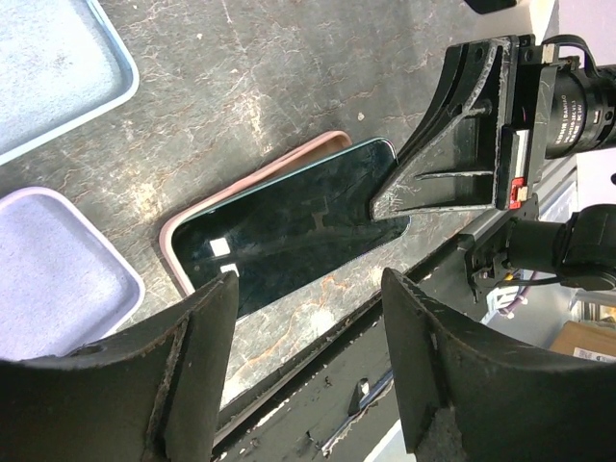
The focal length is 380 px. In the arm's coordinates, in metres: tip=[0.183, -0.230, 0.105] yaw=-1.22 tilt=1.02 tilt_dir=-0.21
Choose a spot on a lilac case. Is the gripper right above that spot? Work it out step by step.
Lilac case: at (69, 289)
Where the gripper would land: (215, 258)
Error right in the picture ≈ -0.070 m
Error up in the picture ≈ -0.010 m
Picture right, in the arm's axes = (cos(yaw), sin(yaw)) = (cos(-1.22), sin(-1.22)) = (0.344, -0.939)
Picture up, in the arm's axes = (-sin(yaw), cos(yaw)) = (0.939, 0.344)
Move = error right · picture right + error up · picture up = -0.070 · (0.344, -0.939) + (-0.010) · (0.939, 0.344) = (-0.033, 0.062) m
Target = tip + move = (0.183, -0.230) + (-0.033, 0.062) = (0.150, -0.168) m
Distance to move = √((-0.033)² + 0.062²) = 0.070 m
Lined up (within 0.02 m)? 0.070 ≥ 0.02, so no
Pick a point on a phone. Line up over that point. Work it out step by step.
Phone: at (283, 233)
Where the gripper would land: (215, 258)
Error right in the picture ≈ 0.040 m
Error up in the picture ≈ 0.012 m
Picture right, in the arm's axes = (cos(yaw), sin(yaw)) = (cos(-1.22), sin(-1.22)) = (0.344, -0.939)
Picture up, in the arm's axes = (-sin(yaw), cos(yaw)) = (0.939, 0.344)
Move = error right · picture right + error up · picture up = 0.040 · (0.344, -0.939) + 0.012 · (0.939, 0.344) = (0.025, -0.033) m
Target = tip + move = (0.183, -0.230) + (0.025, -0.033) = (0.208, -0.263) m
Distance to move = √(0.025² + (-0.033)²) = 0.041 m
Lined up before moving (within 0.02 m)? 0.041 ≥ 0.02, so no
